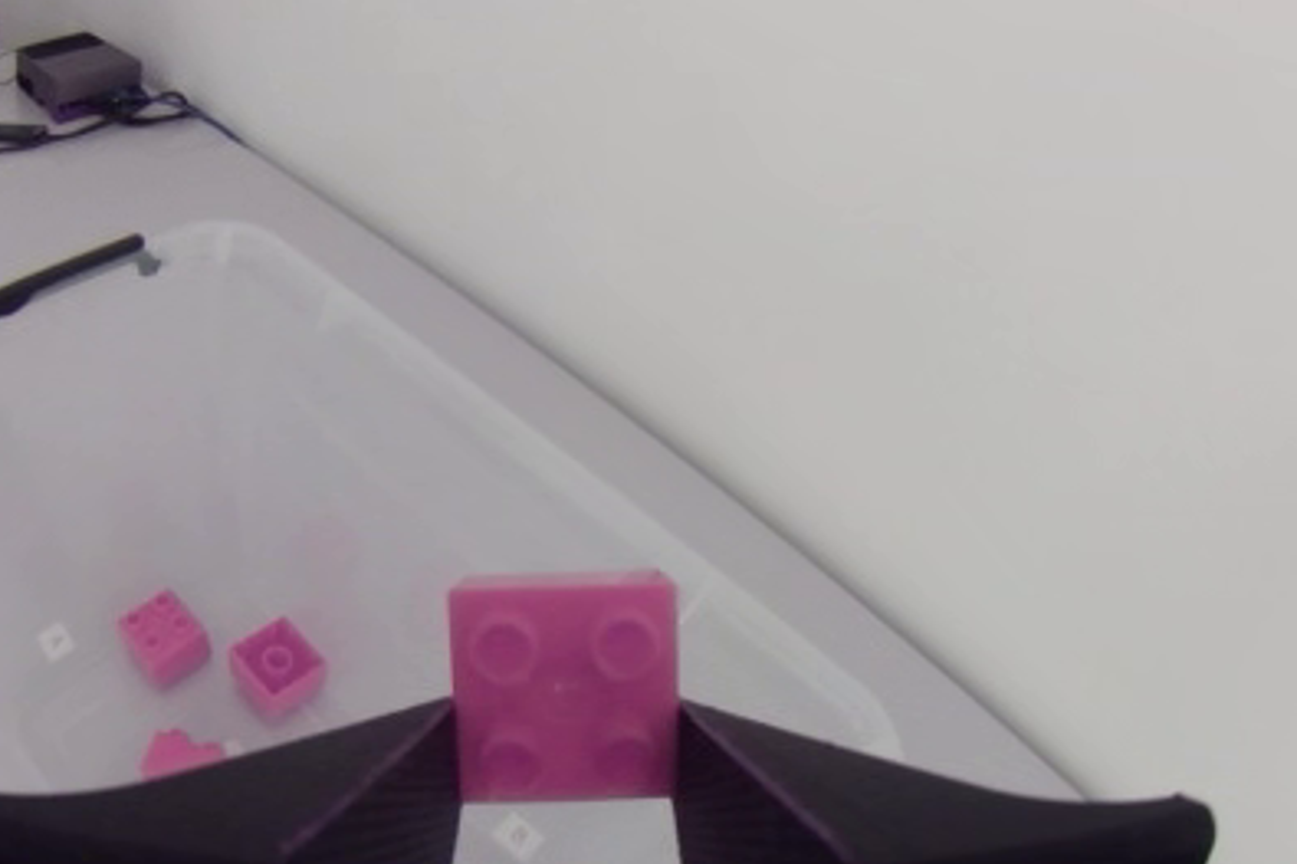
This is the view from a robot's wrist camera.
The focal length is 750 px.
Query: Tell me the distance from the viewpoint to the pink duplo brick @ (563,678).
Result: It's 9.4 cm away.
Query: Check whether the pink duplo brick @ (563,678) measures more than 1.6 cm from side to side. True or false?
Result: True.
